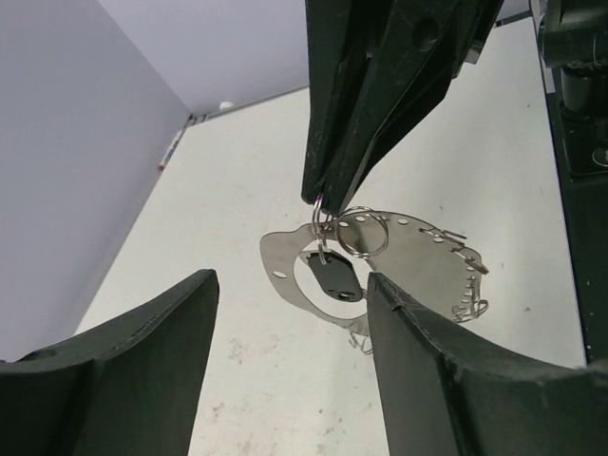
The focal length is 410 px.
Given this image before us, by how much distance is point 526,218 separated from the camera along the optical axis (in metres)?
0.412

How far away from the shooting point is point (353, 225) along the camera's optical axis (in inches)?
6.87

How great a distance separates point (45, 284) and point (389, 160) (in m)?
0.594

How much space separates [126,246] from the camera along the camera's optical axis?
758mm

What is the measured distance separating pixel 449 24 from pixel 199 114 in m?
0.964

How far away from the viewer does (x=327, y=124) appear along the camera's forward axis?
0.510 ft

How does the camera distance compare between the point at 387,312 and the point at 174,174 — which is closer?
the point at 387,312

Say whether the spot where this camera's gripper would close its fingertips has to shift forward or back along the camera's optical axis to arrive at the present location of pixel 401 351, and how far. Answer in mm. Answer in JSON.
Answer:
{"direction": "back", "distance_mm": 56}

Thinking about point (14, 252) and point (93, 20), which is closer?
point (14, 252)

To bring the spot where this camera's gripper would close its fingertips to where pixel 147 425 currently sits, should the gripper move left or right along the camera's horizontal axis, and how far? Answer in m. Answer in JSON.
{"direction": "left", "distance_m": 0.028}

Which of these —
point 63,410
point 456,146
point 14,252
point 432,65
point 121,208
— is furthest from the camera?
point 121,208

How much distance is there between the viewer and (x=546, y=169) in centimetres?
43.4

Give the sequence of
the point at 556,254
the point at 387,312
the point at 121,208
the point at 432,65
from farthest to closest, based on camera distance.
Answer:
the point at 121,208, the point at 556,254, the point at 432,65, the point at 387,312

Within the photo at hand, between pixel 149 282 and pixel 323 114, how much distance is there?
0.582 m

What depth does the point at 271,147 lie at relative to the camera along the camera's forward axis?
2.372 ft

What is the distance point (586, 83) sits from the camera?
398 mm

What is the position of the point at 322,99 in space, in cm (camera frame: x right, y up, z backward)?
(0.7, 4.7, -15.1)

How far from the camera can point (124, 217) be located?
0.834 m

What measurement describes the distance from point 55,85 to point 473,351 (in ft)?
2.808

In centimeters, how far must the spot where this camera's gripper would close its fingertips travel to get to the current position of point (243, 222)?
49.3

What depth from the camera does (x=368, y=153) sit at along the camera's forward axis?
0.528 feet

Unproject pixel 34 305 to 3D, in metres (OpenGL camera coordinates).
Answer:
(-0.440, -0.127, -0.665)

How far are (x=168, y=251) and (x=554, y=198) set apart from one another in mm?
554

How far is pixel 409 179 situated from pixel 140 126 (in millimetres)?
634

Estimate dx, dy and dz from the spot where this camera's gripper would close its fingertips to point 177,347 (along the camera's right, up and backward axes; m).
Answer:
(-0.027, -0.011, 0.047)

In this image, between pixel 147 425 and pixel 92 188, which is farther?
pixel 92 188

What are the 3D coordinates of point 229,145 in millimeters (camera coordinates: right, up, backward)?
(-144, 159, -800)
